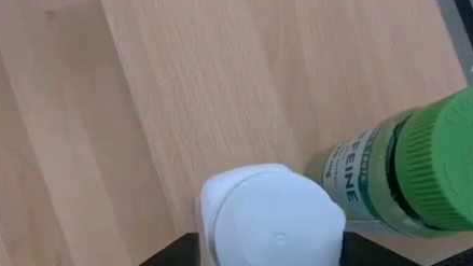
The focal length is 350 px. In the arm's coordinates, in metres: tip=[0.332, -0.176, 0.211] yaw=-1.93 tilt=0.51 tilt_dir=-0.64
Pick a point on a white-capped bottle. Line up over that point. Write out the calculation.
White-capped bottle: pixel (272, 238)
Spot straight below the gripper: (269, 245)
Gap right in the image ≈ -0.001 m
Gap up in the image ≈ 0.003 m
Image right, in the arm's axes = (cos(yaw), sin(yaw)) = (cos(-1.93), sin(-1.93)) = (-0.352, -0.936)
Image up, in the arm's axes = (-sin(yaw), cos(yaw)) = (0.936, -0.352)
Move = gap right × image right + gap up × image up = -0.001 × (-0.352, -0.936) + 0.003 × (0.936, -0.352) = (0.003, 0.000) m
New position = tip + move = (0.332, -0.176) + (0.003, 0.000) = (0.335, -0.176) m
Distance to move = √(0.003² + 0.000²) = 0.003 m
Lined up to begin with (within 0.02 m)? 0.003 < 0.02, so yes
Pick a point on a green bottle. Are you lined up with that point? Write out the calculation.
Green bottle: pixel (439, 162)
Spot straight below the gripper: (269, 245)
Gap right in the image ≈ 0.048 m
Gap up in the image ≈ 0.026 m
Image right, in the arm's axes = (cos(yaw), sin(yaw)) = (cos(-1.93), sin(-1.93)) = (-0.352, -0.936)
Image up, in the arm's axes = (-sin(yaw), cos(yaw)) = (0.936, -0.352)
Move = gap right × image right + gap up × image up = 0.048 × (-0.352, -0.936) + 0.026 × (0.936, -0.352) = (0.007, -0.054) m
New position = tip + move = (0.332, -0.176) + (0.007, -0.054) = (0.339, -0.230) m
Distance to move = √(0.007² + (-0.054)²) = 0.054 m
Lined up (within 0.02 m)? 0.054 ≥ 0.02, so no
